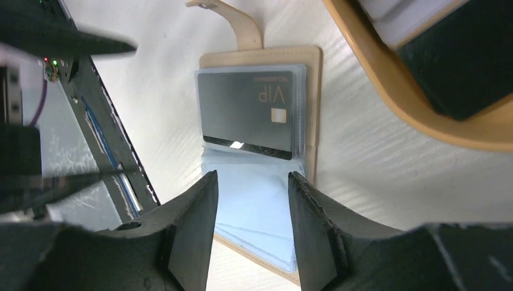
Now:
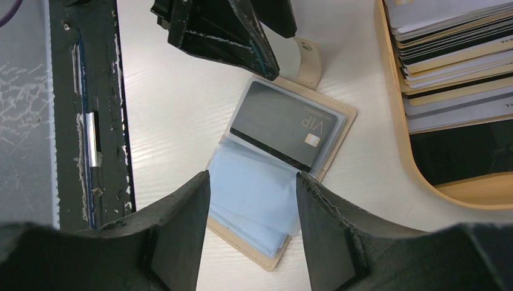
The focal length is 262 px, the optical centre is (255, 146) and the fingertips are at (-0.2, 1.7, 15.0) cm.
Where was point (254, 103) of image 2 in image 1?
[208, 100]
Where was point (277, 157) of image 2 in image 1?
[254, 152]
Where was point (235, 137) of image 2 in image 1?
[211, 145]
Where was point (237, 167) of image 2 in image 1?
[225, 177]
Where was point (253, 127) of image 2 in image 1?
[219, 127]
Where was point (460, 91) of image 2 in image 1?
out of view
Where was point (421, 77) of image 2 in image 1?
out of view
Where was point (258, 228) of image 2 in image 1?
[267, 241]
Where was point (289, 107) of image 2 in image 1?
[239, 87]
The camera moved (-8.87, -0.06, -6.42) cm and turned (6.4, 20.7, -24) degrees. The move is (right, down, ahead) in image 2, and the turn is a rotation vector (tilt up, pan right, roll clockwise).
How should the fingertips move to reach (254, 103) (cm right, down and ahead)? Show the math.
In image 1: (208, 100)
Lens distortion: small
Corrected for the turn = (208, 100) rotated by (-6.4, -20.7, 24) degrees = (124, 87)
Parallax in x = 124 − 254 = -130 px
Pixels from centre = 124 − 255 = -131 px
Depth = (focal length × move right − pixels from centre × move ahead) / parallax = (262 × (-8.87) − (-131) × (-6.42)) / (-130) = (-2323.94 − 841.02) / (-130) = -3164.96 / (-130) = 24.3 cm
Right of the camera = (x − centre x) × depth / focal length = (254 − 255) × 24.3 / 262 = -0.1 cm
Down from the camera = (y − centre y) × depth / focal length = (103 − 146) × 24.3 / 262 = -4.0 cm
Offset = (right, down, depth) − fingertips = (-0.1, -4.0, 24.3) − (-0.2, 1.7, 15.0) = (0.1, -5.7, 9.3) cm
Between the fingers? no
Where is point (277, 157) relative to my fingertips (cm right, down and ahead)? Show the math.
In image 1: (254, 152)
Lens distortion: small
Corrected for the turn = (254, 152) rotated by (-6.4, -20.7, 24) degrees = (148, 161)
Parallax in x = 148 − 277 = -129 px
Pixels from centre = 148 − 255 = -107 px
Depth = (focal length × move right − pixels from centre × move ahead) / parallax = (262 × (-8.87) − (-107) × (-6.42)) / (-129) = (-2323.94 − 686.94) / (-129) = -3010.88 / (-129) = 23.3 cm
Right of the camera = (x − centre x) × depth / focal length = (277 − 255) × 23.3 / 262 = 2.0 cm
Down from the camera = (y − centre y) × depth / focal length = (157 − 146) × 23.3 / 262 = 1.0 cm
Offset = (right, down, depth) − fingertips = (2.0, 1.0, 23.3) − (-0.2, 1.7, 15.0) = (2.2, -0.7, 8.3) cm
Between the fingers? no
